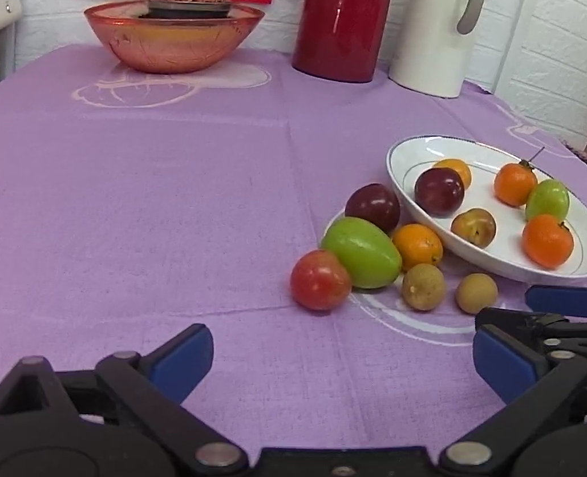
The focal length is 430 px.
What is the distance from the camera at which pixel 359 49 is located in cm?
59.4

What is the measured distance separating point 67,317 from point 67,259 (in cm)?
4.6

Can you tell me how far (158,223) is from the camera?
0.875 ft

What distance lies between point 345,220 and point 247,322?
80mm

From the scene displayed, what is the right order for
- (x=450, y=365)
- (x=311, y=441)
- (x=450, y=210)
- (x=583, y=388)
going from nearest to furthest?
(x=583, y=388)
(x=311, y=441)
(x=450, y=365)
(x=450, y=210)

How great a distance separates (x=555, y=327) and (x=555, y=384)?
106mm

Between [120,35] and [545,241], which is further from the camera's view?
[120,35]

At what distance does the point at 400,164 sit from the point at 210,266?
0.591 ft

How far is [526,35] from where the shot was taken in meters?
0.691

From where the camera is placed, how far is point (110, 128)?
0.373 metres

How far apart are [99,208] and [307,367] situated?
0.178m

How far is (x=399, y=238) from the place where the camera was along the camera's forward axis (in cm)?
25.3

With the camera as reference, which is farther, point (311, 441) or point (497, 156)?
point (497, 156)

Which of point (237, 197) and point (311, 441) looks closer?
point (311, 441)

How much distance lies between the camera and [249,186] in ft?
1.047

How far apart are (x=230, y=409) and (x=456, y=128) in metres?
0.468

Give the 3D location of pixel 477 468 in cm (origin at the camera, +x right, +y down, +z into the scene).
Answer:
(2.6, 3.5, 5.2)

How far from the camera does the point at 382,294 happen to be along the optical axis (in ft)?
0.794

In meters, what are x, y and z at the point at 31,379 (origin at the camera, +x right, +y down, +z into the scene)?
(-0.062, 0.033, 0.082)

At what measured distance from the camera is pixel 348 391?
186mm

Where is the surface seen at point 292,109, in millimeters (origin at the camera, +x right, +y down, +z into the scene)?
(-2, -146, 468)

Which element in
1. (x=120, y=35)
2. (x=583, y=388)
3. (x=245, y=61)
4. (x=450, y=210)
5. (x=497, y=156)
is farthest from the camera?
(x=245, y=61)

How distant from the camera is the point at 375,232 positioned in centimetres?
23.6
